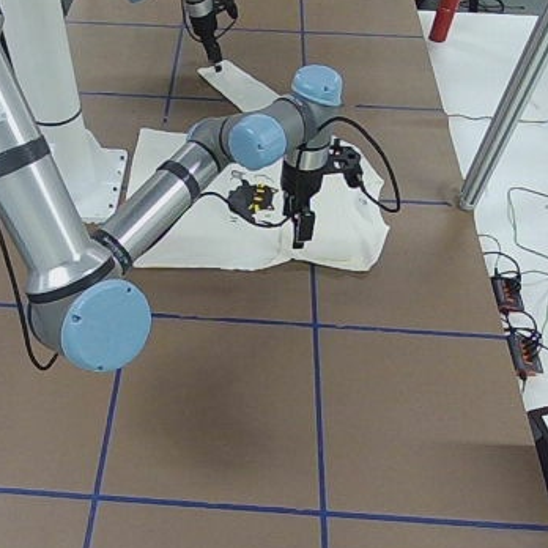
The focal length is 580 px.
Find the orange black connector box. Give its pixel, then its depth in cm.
(509, 295), 137.7 cm
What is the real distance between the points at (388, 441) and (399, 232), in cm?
56.0
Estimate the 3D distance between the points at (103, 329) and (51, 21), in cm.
74.5
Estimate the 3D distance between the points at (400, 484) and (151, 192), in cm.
66.3
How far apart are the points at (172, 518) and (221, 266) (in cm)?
58.1
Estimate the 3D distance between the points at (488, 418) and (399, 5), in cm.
161.2
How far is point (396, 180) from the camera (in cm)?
150.1
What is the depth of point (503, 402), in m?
1.131
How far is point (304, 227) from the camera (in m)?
1.031
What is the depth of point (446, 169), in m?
1.523
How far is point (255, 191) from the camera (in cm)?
147.2
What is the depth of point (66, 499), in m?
1.018
